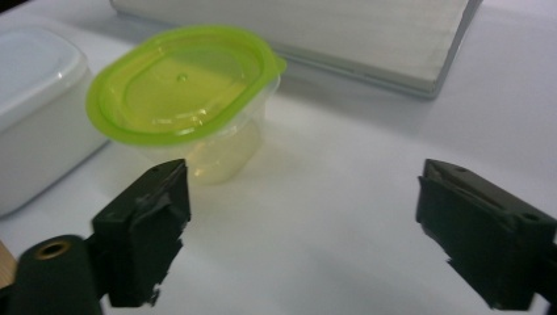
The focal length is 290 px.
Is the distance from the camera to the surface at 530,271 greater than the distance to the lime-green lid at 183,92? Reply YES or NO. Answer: NO
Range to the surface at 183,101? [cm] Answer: 16.4 cm
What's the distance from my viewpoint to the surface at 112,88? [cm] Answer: 17.1 cm
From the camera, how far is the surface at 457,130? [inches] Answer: 7.5 in
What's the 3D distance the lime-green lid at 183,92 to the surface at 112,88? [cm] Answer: 4.4 cm
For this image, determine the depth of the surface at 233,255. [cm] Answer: 15.9 cm
